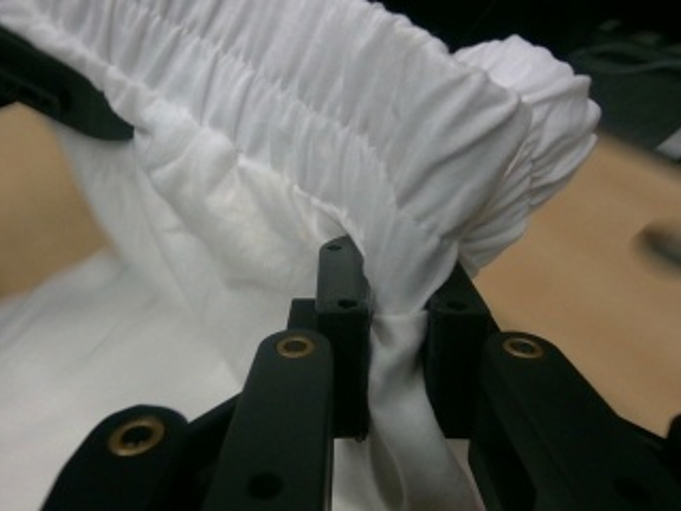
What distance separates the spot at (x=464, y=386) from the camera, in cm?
7.9 centimetres
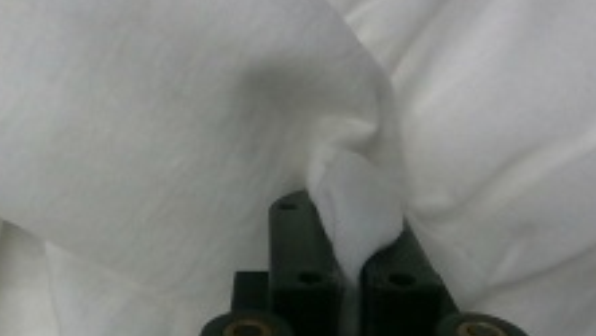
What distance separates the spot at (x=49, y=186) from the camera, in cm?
11.0 centimetres
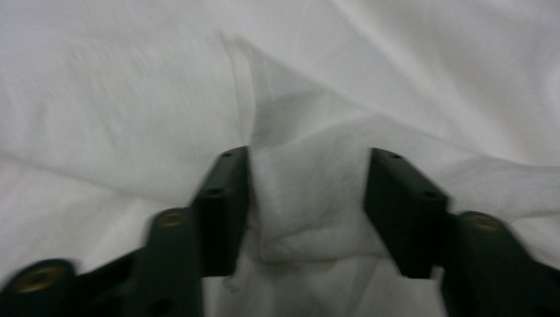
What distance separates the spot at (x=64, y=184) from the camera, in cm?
14.1 centimetres
